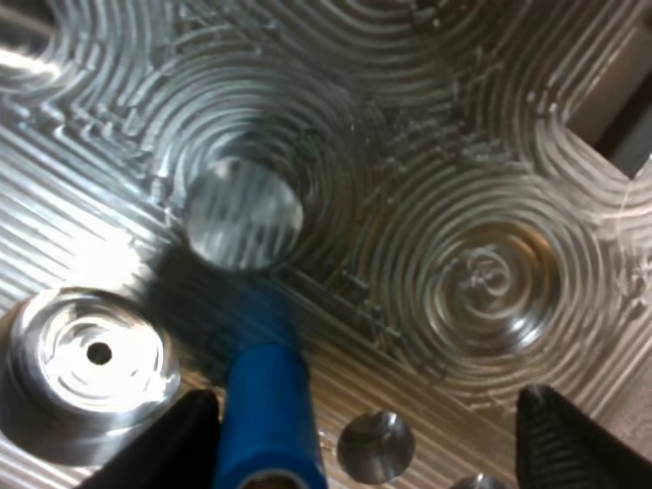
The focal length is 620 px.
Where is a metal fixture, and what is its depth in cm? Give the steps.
Pixel: (89, 372)
Opposite edges: (90, 289), (90, 465)
Apparent span = 465 - 289 = 176 px
Real span ~ 4.1 cm
Distance = focal length * real span / apparent span = 620 * 4.1 / 176 = 14.4 cm
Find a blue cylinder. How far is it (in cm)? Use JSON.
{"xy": [270, 440], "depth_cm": 10.0}
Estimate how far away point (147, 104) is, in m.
0.125
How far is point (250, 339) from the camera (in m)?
0.139
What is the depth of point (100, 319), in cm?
13.4
